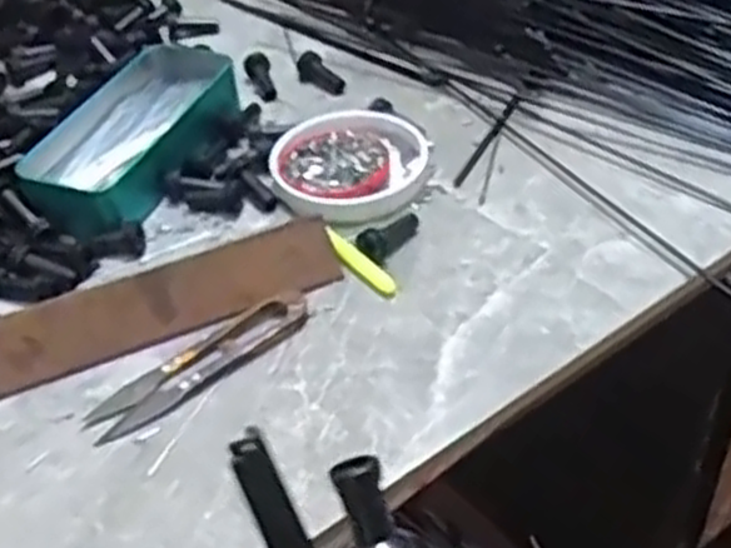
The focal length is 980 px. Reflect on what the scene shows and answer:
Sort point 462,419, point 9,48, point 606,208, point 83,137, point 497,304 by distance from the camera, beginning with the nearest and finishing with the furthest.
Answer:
1. point 462,419
2. point 497,304
3. point 606,208
4. point 83,137
5. point 9,48

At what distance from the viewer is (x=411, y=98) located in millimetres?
641

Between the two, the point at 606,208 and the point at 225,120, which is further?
the point at 225,120

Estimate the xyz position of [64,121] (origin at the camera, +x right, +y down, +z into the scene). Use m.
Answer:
(-0.187, -0.095, 0.610)

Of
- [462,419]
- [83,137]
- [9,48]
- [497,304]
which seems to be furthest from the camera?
[9,48]

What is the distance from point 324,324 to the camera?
1.607ft

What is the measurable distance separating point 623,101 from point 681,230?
12.0 centimetres

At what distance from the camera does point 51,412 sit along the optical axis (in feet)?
1.501

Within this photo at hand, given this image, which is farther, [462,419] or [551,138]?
[551,138]

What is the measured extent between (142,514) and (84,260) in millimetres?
172

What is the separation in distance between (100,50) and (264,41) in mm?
116

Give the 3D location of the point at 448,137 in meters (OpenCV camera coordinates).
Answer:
(0.051, -0.084, 0.601)

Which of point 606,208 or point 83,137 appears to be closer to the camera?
point 606,208

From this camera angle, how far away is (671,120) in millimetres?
586

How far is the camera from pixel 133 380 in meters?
0.465

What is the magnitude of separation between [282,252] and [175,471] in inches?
5.28

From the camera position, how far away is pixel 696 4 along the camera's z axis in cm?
61.3

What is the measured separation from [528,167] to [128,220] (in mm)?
230

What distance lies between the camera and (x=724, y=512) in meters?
1.293

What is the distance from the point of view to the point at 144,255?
1.797 feet

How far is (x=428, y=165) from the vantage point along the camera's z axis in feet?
1.882

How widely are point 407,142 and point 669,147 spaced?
152mm

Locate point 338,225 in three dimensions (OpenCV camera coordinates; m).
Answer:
(-0.015, -0.027, 0.547)
